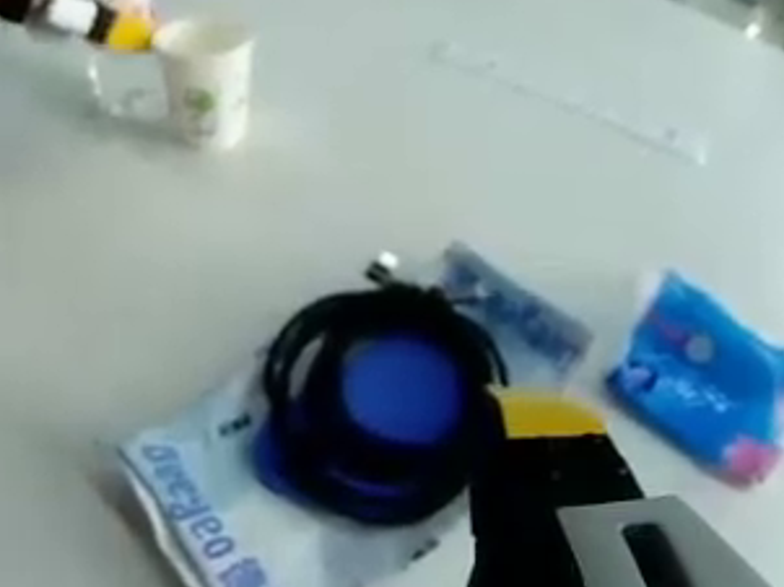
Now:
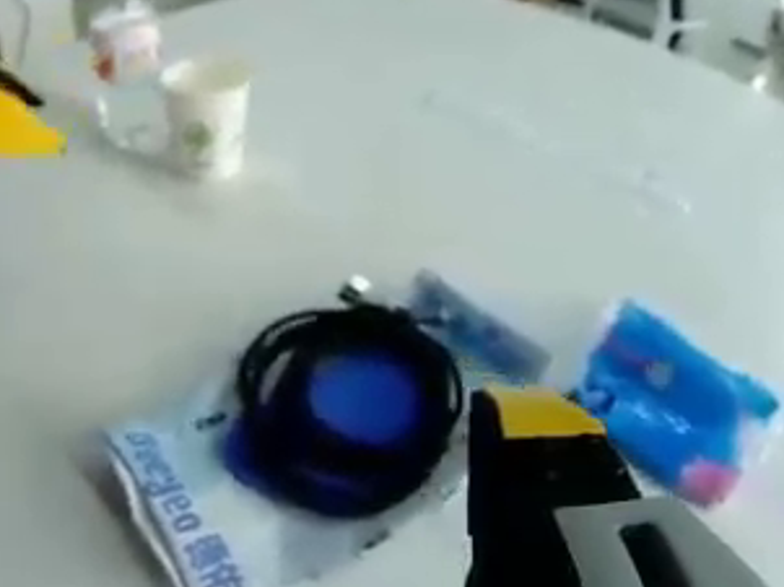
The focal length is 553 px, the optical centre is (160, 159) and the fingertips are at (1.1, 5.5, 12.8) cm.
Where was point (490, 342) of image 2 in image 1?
[529, 320]
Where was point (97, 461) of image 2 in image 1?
[114, 479]
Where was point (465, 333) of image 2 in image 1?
[502, 311]
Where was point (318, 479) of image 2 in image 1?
[356, 485]
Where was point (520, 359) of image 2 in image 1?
[561, 339]
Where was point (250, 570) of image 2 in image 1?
out of view
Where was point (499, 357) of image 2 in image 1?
[539, 336]
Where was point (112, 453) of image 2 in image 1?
[130, 471]
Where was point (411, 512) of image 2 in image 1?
[456, 517]
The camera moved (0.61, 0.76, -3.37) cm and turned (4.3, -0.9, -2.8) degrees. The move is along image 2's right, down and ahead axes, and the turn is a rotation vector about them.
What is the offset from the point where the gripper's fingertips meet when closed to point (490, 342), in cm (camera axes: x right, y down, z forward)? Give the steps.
Match in image 1: (529, 320)
Lens distortion: too large to triangulate
Estimated depth ≈ 24.2 cm
Right of the camera ≈ 17.4 cm
Down from the camera ≈ 9.7 cm
From the fingertips = (right, down, depth) - fingertips = (17.4, 9.7, 24.2) - (1.1, 5.5, 12.8) = (16.3, 4.2, 11.4) cm
If I closed now, would that point be between the fingertips? no
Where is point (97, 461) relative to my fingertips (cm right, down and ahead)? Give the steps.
Match in image 1: (114, 479)
Lens distortion: large, but it has little effect on this depth
Without the rotation = (114, 479) rotated by (-4.3, 0.9, 2.8) degrees = (103, 534)
Shift in y = 534 - 461 = 73 px
Pixels from centre = 534 - 159 = 375 px
Depth = (focal length × move down - pixels from centre × move ahead) / shift = (553 × 0.76 - 375 × (-3.37)) / 73 = (420.28 - (-1263.75)) / 73 = 1684.03 / 73 = 23.1 cm
Right of the camera ≈ -3.0 cm
Down from the camera ≈ 14.3 cm
From the fingertips = (right, down, depth) - fingertips = (-3.0, 14.3, 23.1) - (1.1, 5.5, 12.8) = (-4.1, 8.8, 10.3) cm
If I closed now, would that point be between the fingertips? no
